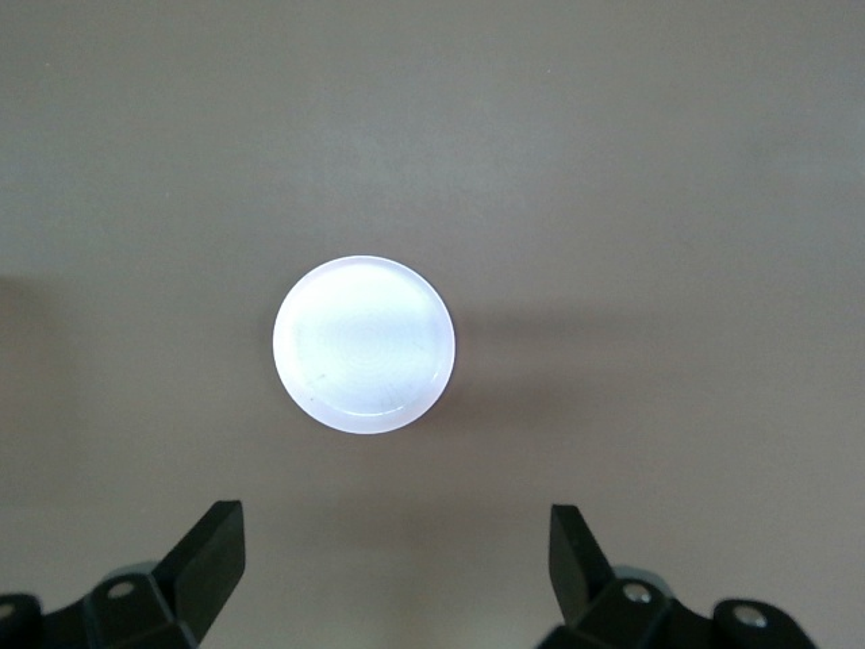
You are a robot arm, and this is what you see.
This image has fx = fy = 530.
The physical width of the white plate comes out to 18.3 cm.
